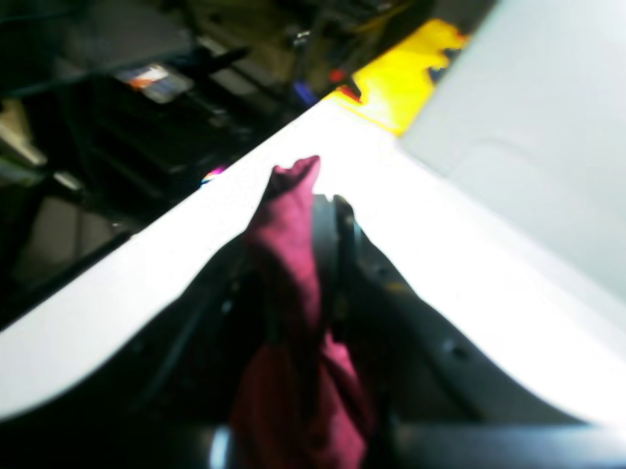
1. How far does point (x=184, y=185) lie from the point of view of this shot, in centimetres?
80.2 centimetres.
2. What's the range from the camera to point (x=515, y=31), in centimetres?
48.2 centimetres.
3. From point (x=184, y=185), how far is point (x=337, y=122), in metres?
0.383 metres.
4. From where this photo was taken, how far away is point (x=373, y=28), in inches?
29.4 inches.
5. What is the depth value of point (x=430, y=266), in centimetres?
49.4 centimetres.
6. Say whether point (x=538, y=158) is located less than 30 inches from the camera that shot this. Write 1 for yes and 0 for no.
1
